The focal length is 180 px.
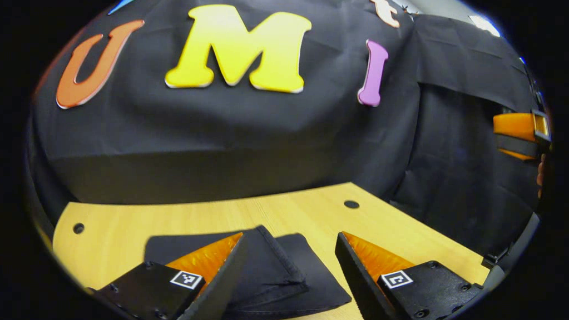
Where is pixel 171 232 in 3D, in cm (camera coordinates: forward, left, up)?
(33.6, 28.2, -19.6)

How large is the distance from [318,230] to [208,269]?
38.1 centimetres

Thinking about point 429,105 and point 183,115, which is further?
point 429,105

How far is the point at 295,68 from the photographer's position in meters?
0.420

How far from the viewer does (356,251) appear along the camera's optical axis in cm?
10.0

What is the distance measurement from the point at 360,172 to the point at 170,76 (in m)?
0.709

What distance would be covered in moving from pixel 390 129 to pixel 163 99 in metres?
0.790

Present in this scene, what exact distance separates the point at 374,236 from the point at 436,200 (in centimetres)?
53.5

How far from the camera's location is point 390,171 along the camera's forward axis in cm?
71.8

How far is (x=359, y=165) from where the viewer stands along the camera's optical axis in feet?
2.068

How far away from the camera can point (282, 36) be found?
1.230 ft

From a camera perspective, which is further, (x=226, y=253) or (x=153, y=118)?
(x=153, y=118)

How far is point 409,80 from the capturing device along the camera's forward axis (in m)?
0.577

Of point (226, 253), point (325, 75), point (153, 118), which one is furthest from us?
point (325, 75)

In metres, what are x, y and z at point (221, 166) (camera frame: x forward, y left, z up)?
(0.429, 0.159, -0.017)

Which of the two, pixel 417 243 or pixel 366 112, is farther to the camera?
pixel 366 112

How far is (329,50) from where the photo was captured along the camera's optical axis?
42.5cm

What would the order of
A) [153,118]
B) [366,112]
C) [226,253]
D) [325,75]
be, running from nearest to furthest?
[226,253]
[153,118]
[325,75]
[366,112]

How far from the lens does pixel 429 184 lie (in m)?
0.637

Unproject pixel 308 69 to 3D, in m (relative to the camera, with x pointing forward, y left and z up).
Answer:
(0.428, -0.063, 0.286)

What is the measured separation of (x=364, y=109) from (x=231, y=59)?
0.460m

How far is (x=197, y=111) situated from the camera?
360 millimetres

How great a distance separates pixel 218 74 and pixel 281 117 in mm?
203
